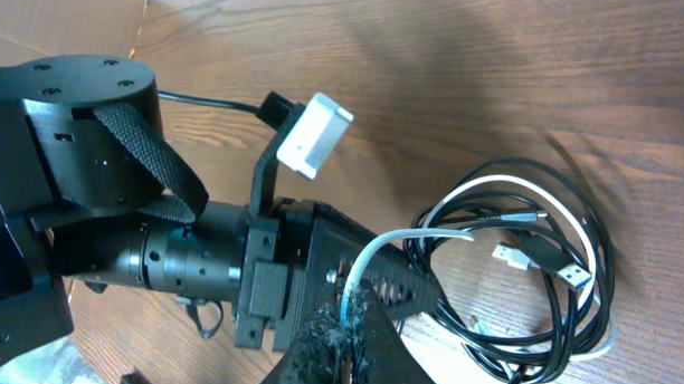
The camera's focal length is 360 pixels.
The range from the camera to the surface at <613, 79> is 26.3 cm.
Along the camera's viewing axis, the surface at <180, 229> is 18.6 cm out.
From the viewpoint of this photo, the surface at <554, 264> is 21.8 cm away.
